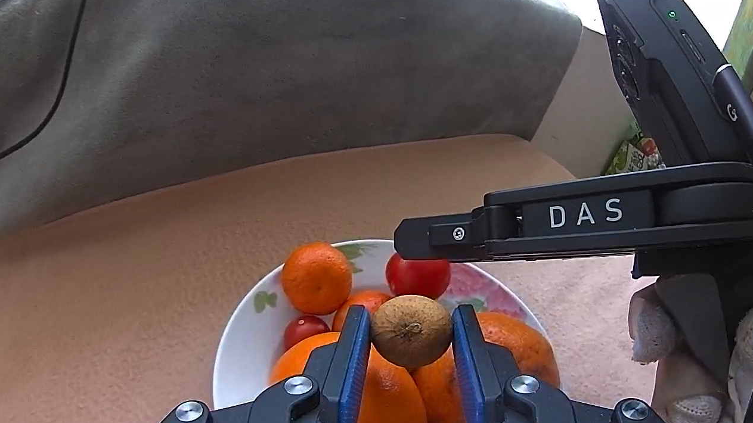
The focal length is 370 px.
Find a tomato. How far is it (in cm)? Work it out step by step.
Position in the image: (420, 278)
Edges: (385, 272), (450, 281)
Size in pixels = √((450 − 385)² + (281 − 272)²) = 66 px
Physical size ≈ 3.5 cm
Depth = focal length × physical size / size in pixels = 370 × 3.5 / 66 = 19.6 cm
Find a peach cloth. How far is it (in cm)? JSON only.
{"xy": [132, 340], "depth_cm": 16.0}
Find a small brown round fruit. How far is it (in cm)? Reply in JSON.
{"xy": [410, 326], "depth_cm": 10.9}
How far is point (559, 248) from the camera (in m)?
0.09
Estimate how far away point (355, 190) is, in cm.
30.1
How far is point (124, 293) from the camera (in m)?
0.18
